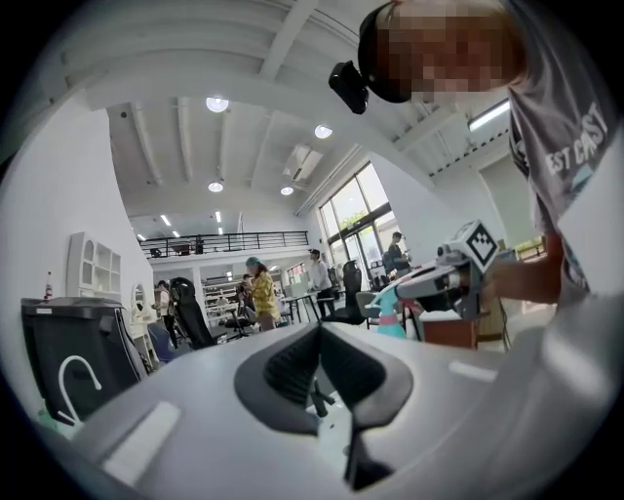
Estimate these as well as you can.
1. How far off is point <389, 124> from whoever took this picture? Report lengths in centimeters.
145.2 cm
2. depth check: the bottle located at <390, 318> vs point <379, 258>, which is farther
point <379, 258>
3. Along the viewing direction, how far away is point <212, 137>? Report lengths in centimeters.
362.5 cm
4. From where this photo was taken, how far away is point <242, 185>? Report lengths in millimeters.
6075 mm
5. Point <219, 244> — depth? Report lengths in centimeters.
561.8 cm
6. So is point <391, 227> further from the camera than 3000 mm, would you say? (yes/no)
yes
